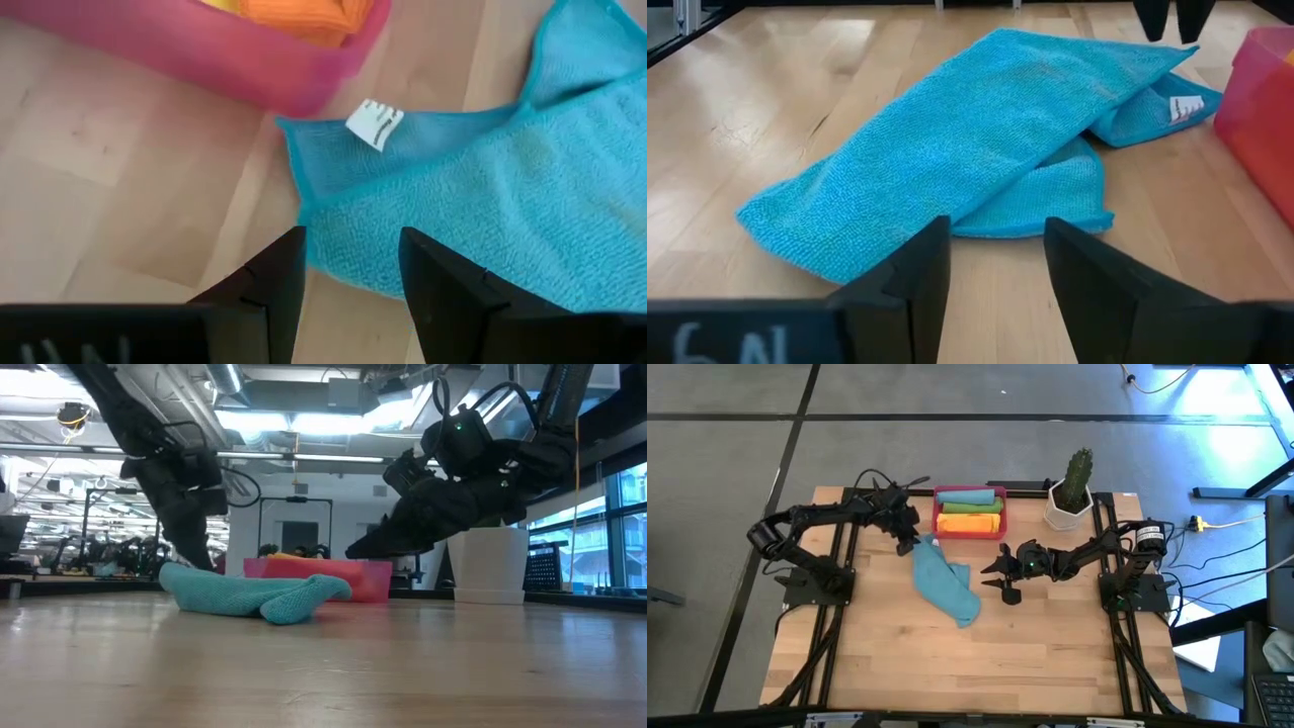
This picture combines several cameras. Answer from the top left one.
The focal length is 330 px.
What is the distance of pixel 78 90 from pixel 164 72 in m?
0.038

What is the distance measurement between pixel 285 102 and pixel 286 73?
0.077 feet

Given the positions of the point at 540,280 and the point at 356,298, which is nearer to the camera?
the point at 540,280

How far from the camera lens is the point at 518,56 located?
0.637 ft

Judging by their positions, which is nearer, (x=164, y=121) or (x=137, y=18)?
(x=137, y=18)

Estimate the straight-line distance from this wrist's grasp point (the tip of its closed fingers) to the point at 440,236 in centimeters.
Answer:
3.9

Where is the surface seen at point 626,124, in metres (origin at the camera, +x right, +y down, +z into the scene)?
(0.148, -0.030, 0.160)

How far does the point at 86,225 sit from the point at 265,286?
11.3 centimetres

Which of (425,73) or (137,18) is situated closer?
(137,18)

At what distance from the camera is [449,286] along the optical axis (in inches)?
2.70

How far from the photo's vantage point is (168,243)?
140mm

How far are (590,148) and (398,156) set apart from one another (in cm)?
8.8

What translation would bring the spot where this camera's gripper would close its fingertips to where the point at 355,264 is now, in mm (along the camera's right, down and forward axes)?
(1, 12, 19)

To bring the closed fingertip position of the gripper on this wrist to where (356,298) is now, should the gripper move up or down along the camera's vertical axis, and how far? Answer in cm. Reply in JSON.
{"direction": "down", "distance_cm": 3.2}

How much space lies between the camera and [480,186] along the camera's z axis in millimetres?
134

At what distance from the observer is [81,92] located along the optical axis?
5.82 inches

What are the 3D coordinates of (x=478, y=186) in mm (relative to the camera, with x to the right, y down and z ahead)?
(63, 0, 135)

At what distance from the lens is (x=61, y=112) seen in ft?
0.474

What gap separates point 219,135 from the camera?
154 millimetres

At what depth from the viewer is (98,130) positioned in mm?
145

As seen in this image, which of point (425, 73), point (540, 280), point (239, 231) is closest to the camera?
point (540, 280)

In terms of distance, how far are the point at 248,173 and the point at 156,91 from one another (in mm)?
59

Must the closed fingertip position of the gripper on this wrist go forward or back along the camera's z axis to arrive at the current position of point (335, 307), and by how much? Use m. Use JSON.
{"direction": "forward", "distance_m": 0.034}

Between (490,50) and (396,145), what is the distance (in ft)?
0.310

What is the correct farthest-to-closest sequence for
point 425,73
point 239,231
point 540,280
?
point 425,73 → point 239,231 → point 540,280

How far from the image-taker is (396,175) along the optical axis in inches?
5.36

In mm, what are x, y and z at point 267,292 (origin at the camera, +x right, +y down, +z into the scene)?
(-11, 21, 63)
